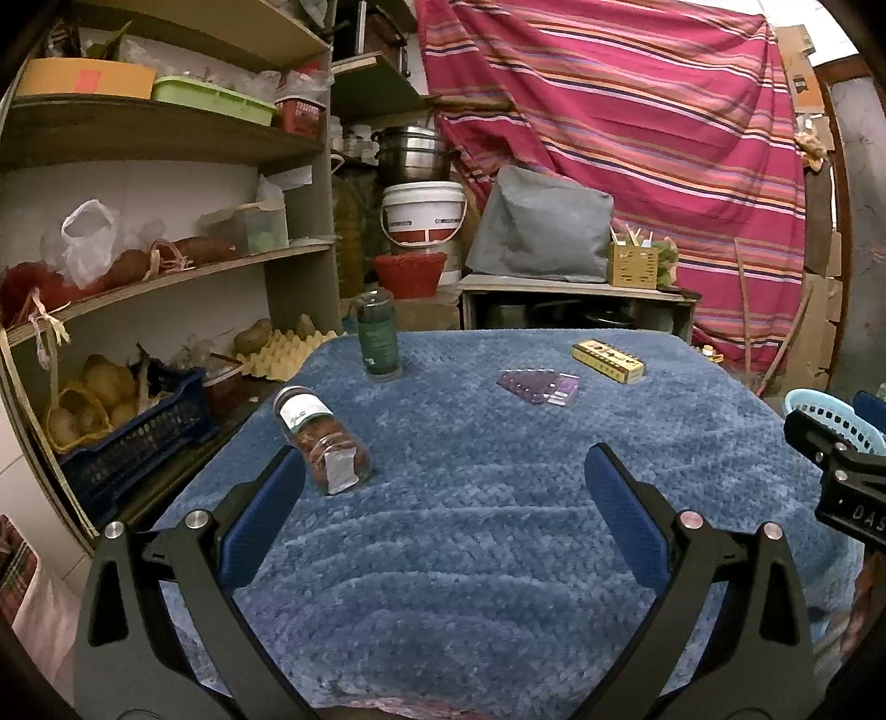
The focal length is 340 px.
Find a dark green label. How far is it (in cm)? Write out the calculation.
Position in the image: (378, 343)
Edge pixels: (361, 349), (397, 345)
Size in the image = sqrt((397 - 361)^2 + (349 - 345)^2) = 36 px
Actual size: about 5.2 cm
Distance = focal length * actual size / size in the image = 340 * 5.2 / 36 = 49.1 cm
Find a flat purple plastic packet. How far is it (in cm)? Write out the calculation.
Position in the image: (540, 386)
Edge pixels: (497, 383), (577, 390)
Size in the image = sqrt((577 - 497)^2 + (390 - 383)^2) = 80 px
Actual size: about 11.0 cm
Distance = focal length * actual size / size in the image = 340 * 11.0 / 80 = 46.8 cm
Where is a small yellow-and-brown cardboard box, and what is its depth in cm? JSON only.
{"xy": [609, 360], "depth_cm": 47.6}
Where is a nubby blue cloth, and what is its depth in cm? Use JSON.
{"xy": [499, 526], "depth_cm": 23.2}
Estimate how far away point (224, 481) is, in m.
0.275
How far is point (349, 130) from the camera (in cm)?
115.8
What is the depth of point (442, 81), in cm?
110.6
